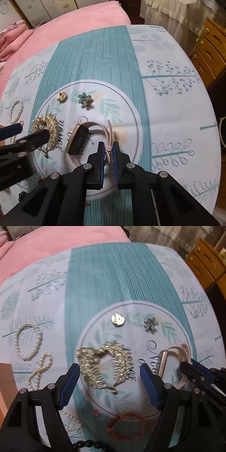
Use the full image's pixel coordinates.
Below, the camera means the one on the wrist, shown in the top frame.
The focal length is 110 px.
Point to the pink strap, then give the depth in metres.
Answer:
(109, 137), 0.135 metres

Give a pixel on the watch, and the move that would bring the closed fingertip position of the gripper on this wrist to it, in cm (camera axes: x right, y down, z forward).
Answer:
(78,139), offset (-4.1, -1.0, 0.8)

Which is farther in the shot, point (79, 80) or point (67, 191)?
point (79, 80)

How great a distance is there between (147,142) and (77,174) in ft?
0.33

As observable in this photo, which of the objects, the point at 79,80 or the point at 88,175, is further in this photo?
the point at 79,80

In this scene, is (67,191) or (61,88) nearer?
(67,191)

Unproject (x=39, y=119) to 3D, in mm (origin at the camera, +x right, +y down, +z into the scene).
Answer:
(-139, 11, 169)

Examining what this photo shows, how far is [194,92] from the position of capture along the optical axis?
0.491 ft

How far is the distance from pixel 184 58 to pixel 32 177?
408 millimetres

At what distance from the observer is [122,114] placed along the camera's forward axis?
0.15 meters

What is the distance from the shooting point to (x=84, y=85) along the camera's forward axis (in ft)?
0.60

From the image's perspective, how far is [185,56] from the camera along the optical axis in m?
0.18

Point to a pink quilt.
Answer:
(61, 33)

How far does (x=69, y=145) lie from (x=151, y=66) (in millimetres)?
192

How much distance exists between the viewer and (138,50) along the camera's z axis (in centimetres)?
20.2

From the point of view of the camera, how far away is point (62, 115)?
169mm

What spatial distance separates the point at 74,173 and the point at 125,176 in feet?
0.12

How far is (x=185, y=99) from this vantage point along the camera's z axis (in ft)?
0.49

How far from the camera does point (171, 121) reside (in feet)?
0.46

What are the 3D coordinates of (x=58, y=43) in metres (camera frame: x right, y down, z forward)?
(-0.183, -0.244, 0.278)

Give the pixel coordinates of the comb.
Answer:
[45, 128]
